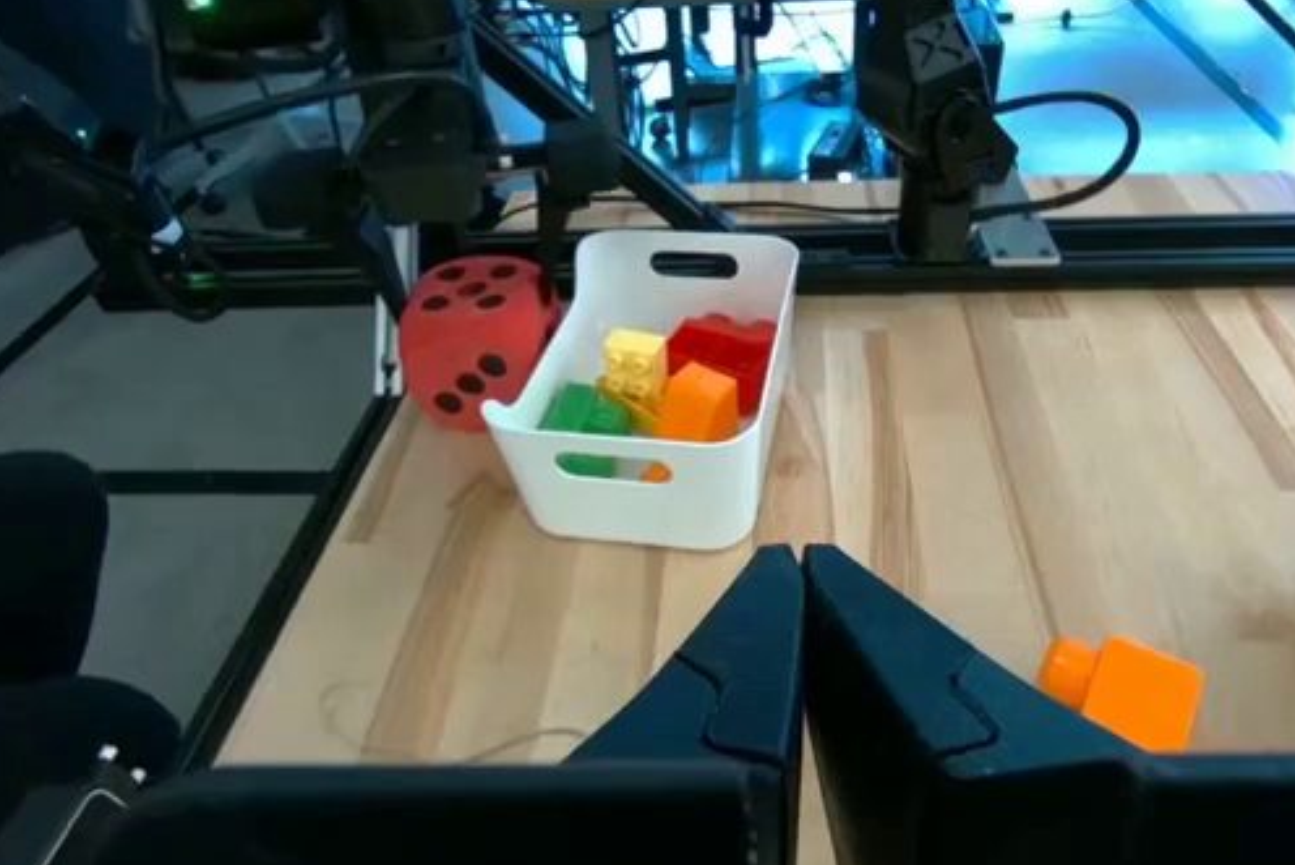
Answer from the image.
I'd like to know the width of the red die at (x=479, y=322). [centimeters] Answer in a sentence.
Width-wise, the red die at (x=479, y=322) comes in at 7.8 centimeters.
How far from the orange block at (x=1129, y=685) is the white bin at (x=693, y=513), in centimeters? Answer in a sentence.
Measured in 3D, the distance from the white bin at (x=693, y=513) to the orange block at (x=1129, y=685) is 20.6 centimeters.
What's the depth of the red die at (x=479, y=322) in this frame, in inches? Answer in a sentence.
The range from the camera to the red die at (x=479, y=322) is 18.3 inches.
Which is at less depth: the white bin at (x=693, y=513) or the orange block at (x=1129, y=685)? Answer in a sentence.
The white bin at (x=693, y=513) and the orange block at (x=1129, y=685) differ in depth, and the closer of them is the orange block.
